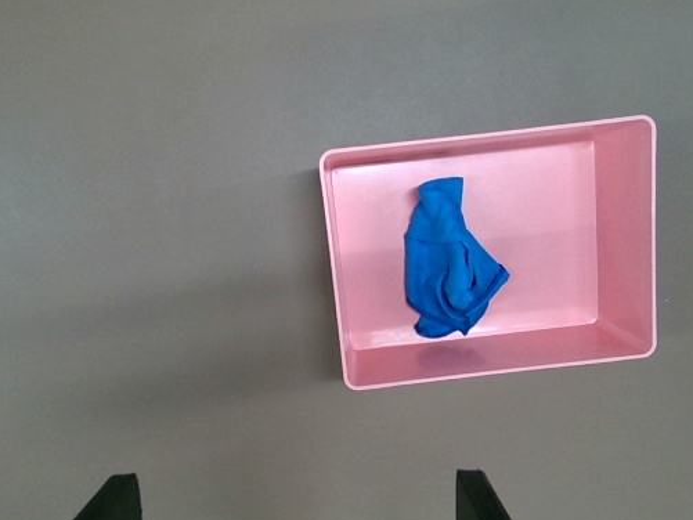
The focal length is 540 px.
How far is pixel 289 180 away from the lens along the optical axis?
0.609 metres

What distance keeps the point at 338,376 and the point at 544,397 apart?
10.07 inches

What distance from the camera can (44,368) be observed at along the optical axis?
24.90 inches

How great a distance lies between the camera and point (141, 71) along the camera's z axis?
0.586m

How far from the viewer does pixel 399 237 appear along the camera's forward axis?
62.4 centimetres

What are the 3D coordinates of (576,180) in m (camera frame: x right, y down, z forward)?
(0.262, -0.090, 0.620)

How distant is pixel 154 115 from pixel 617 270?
21.36 inches

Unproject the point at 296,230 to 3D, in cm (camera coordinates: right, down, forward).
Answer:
(-5.7, -3.4, 61.7)

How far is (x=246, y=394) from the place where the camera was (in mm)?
645

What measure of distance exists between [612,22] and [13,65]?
2.140 ft

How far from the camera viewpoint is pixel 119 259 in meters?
0.615

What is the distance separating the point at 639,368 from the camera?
0.654 meters

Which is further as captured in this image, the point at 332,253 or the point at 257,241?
the point at 257,241

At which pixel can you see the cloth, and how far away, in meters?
[450, 259], 0.588 meters

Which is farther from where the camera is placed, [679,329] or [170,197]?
[679,329]

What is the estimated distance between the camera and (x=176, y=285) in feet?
2.041

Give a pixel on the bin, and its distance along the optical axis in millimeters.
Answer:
(353, 299), 634 millimeters

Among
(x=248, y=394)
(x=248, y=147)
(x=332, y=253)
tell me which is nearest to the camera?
(x=332, y=253)

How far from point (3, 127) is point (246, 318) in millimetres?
344
